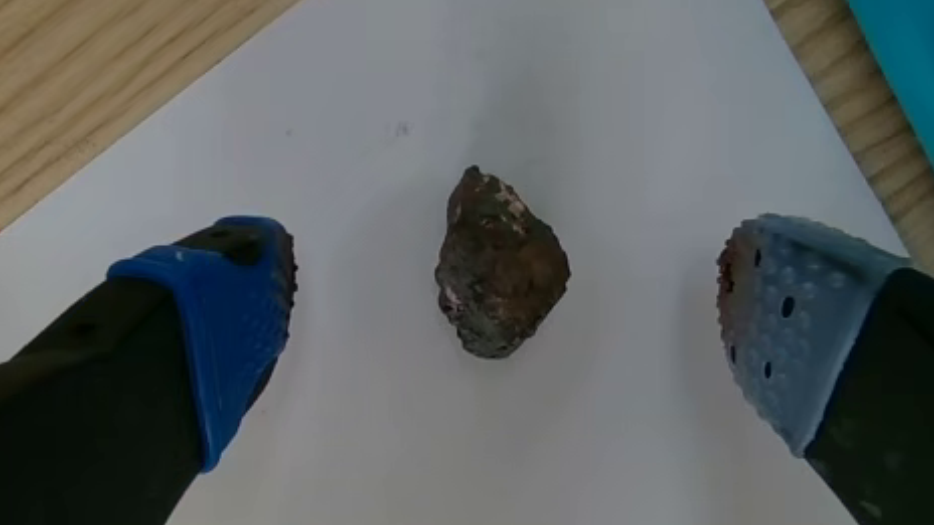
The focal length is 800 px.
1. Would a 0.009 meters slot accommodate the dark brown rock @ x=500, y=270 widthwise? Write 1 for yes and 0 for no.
0
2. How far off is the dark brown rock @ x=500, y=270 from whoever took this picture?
0.111 meters
